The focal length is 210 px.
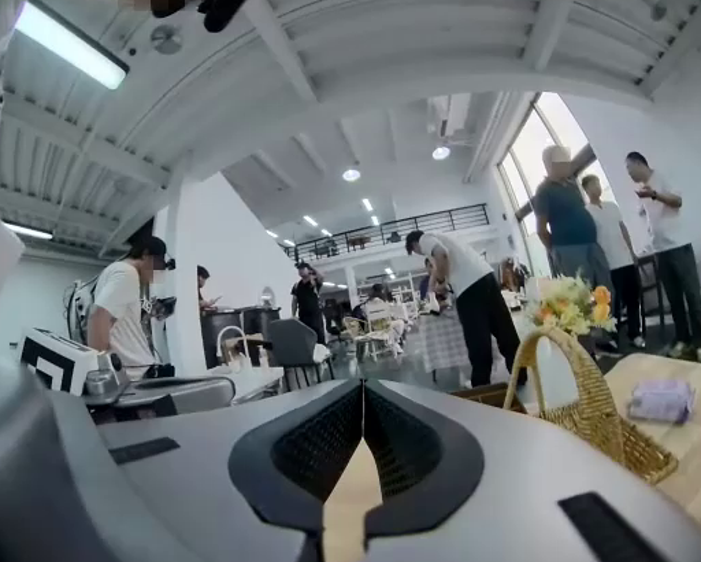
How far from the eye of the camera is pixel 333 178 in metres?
5.821

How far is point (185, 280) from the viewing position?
5.306 ft

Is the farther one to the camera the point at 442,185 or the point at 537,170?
the point at 442,185

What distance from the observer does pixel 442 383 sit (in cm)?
170.6

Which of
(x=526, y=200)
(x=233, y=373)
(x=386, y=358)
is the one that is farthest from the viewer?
(x=526, y=200)

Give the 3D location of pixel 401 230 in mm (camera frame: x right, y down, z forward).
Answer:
(1527, -1502, 5969)

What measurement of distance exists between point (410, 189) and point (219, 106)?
5.514 metres

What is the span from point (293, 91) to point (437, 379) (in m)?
2.870

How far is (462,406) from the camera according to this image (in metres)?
0.065

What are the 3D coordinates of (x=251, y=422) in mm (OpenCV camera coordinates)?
(-34, 48, 59)

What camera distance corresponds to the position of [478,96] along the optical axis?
3.052 meters

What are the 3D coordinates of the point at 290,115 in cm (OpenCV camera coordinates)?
(-47.9, -126.3, 132.1)

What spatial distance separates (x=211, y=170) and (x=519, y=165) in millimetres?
5924

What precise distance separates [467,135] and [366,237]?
4119 mm

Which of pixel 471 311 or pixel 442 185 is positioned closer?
pixel 471 311

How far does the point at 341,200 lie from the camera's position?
19.459 ft

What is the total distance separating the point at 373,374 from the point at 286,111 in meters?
2.753

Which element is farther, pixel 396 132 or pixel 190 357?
pixel 396 132

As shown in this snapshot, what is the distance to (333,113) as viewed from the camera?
4.419 ft

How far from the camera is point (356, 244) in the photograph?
637.0 cm

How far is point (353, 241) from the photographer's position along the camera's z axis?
6303mm

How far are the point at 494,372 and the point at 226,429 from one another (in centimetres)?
216.4

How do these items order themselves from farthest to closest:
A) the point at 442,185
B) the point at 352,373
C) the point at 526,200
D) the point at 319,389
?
the point at 442,185, the point at 526,200, the point at 352,373, the point at 319,389
